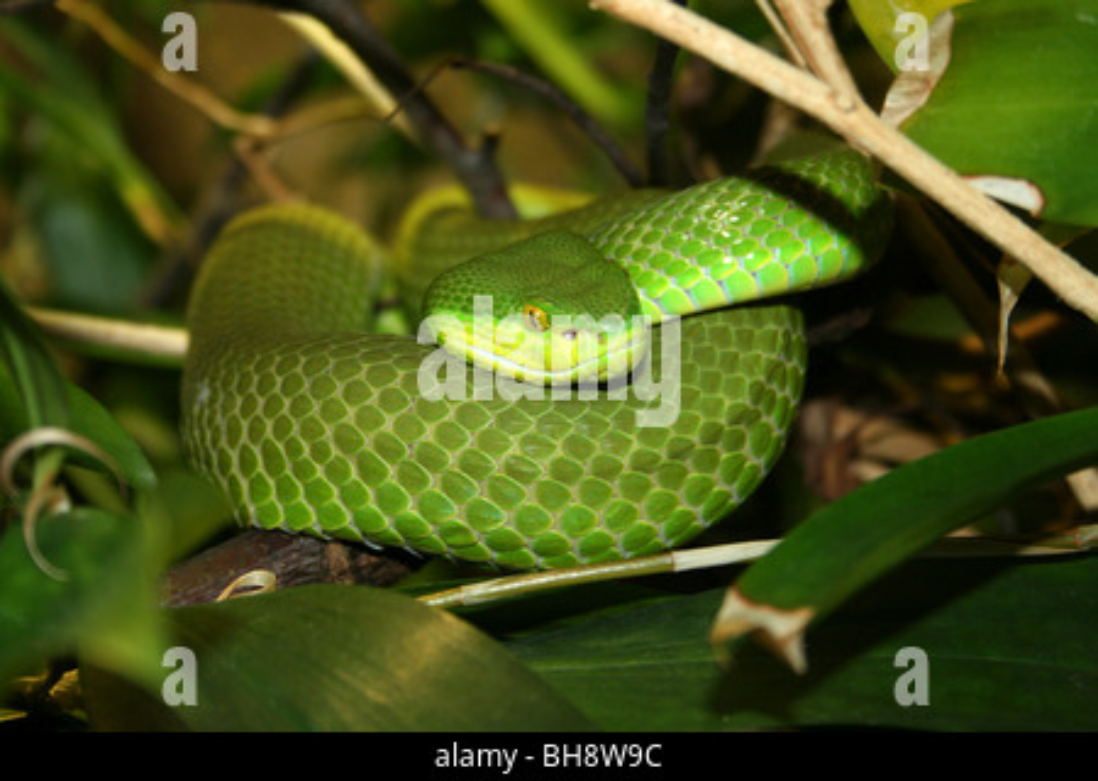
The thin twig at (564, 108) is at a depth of 0.32 meters.
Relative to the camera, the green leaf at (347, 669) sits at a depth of 0.21 meters.
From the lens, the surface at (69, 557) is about 0.20 meters away.
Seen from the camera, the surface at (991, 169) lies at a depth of 0.23 meters.
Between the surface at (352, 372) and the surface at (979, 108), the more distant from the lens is the surface at (352, 372).
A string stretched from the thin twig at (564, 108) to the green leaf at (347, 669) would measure 0.15 meters.
